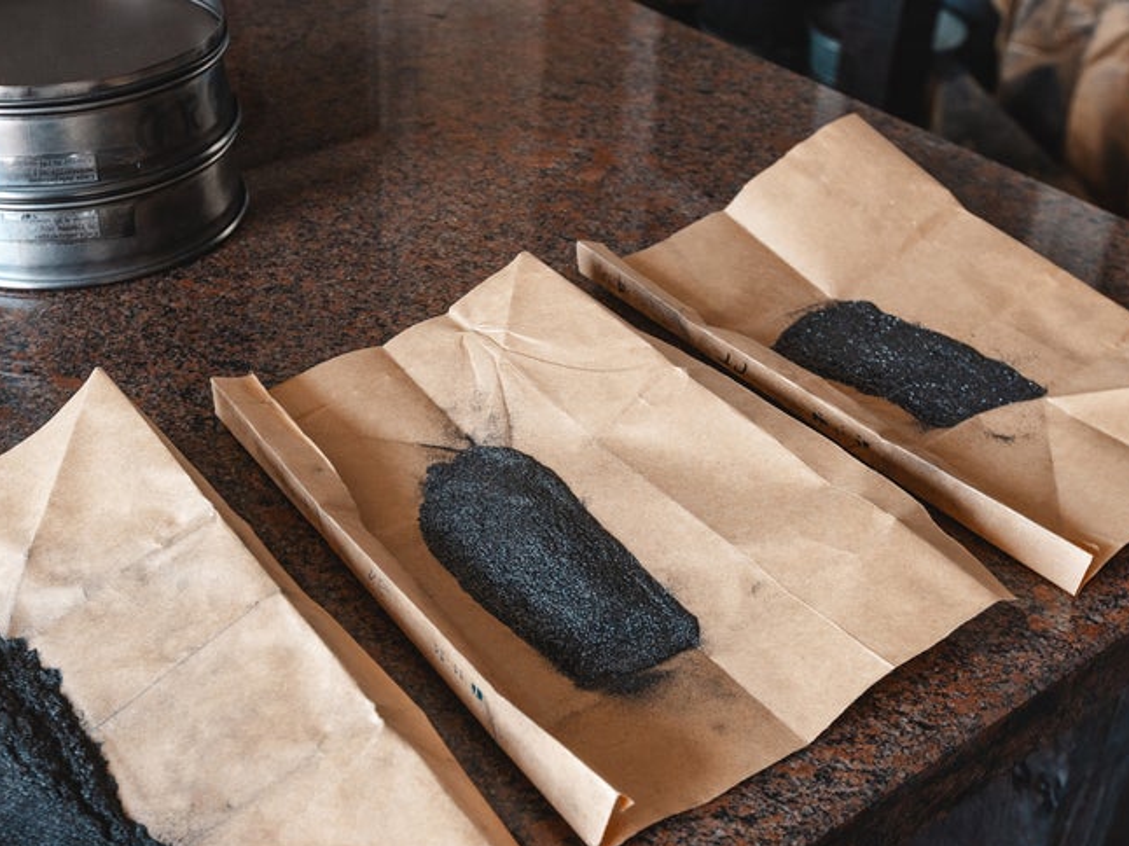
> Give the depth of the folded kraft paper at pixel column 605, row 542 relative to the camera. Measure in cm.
~94.4 cm
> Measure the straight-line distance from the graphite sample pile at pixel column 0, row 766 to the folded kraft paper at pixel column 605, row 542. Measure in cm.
~27.4 cm
